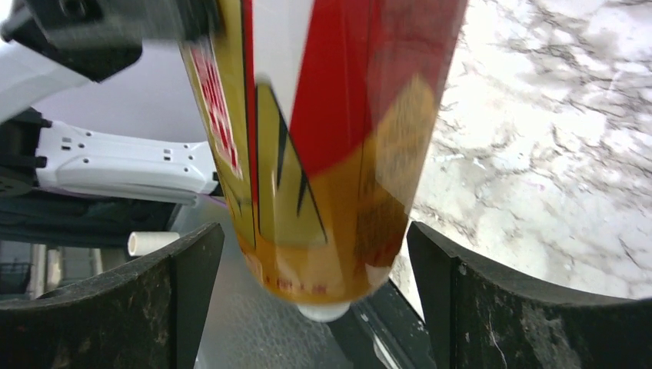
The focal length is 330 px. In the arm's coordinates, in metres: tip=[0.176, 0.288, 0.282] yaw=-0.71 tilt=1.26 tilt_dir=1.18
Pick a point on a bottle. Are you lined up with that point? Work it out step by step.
Bottle: pixel (317, 76)
Where the gripper would land if lowered vertically: (504, 250)
Error right in the picture ~ 0.067 m (measured parallel to the ground, though from here the point appears left of the landing spot)
Error up in the picture ~ 0.017 m
Picture right, in the arm's axes = (cos(yaw), sin(yaw)) = (cos(-0.71), sin(-0.71)) = (0.758, -0.652)
Picture up, in the arm's axes = (-sin(yaw), cos(yaw)) = (0.652, 0.758)
Move = error right * picture right + error up * picture up = 0.067 * (0.758, -0.652) + 0.017 * (0.652, 0.758) = (0.062, -0.031) m
Goal = tip + move = (0.176, 0.288) + (0.062, -0.031) = (0.238, 0.257) m
Length of the move = sqrt(0.062**2 + (-0.031)**2) = 0.069 m
Lined up (within 0.02 m)? 0.069 >= 0.02, so no
